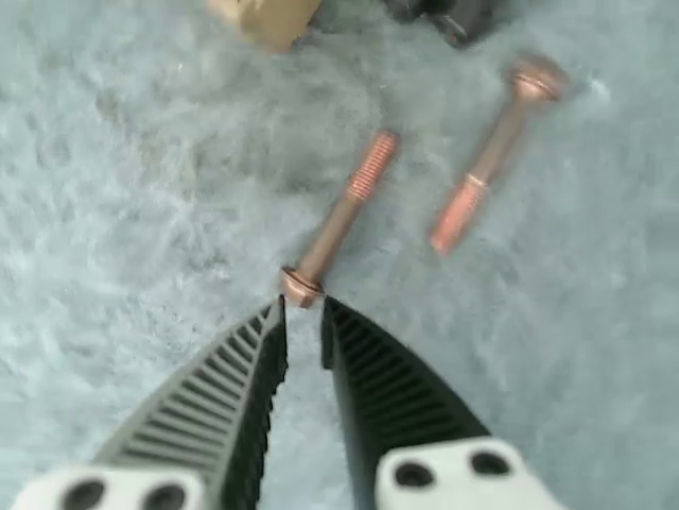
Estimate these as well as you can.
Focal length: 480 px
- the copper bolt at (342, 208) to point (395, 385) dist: 9.7 cm
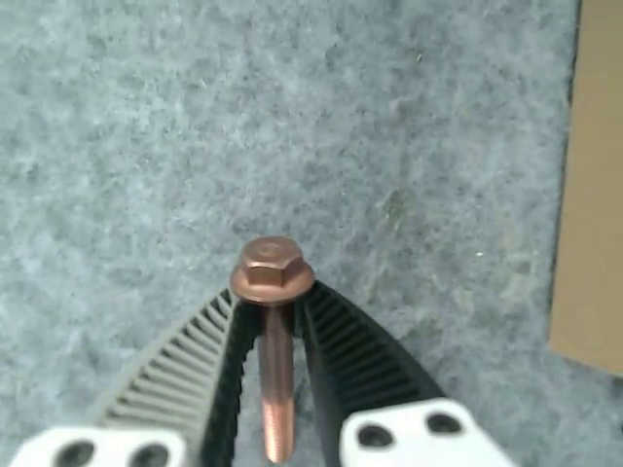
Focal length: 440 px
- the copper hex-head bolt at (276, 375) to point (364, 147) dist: 7.8 cm
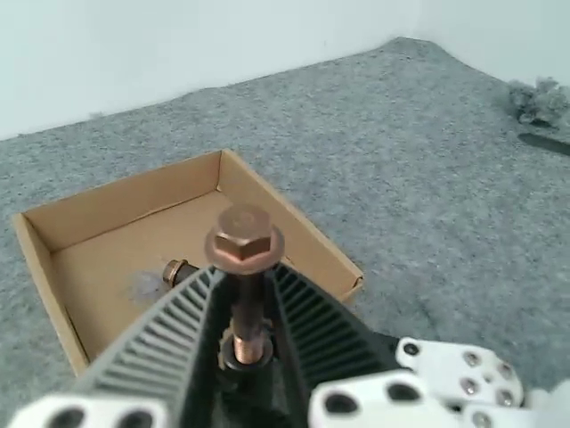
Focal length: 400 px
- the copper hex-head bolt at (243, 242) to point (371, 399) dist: 4.9 cm
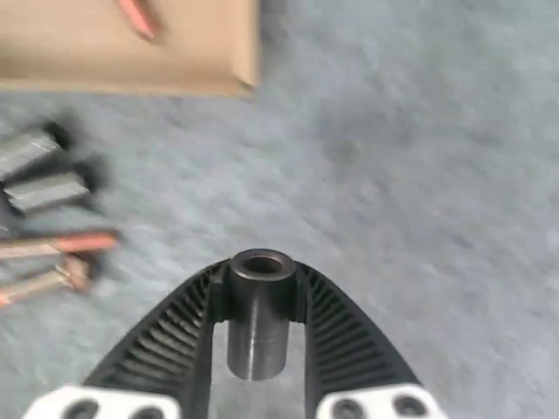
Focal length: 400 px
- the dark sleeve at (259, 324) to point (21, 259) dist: 16.3 cm
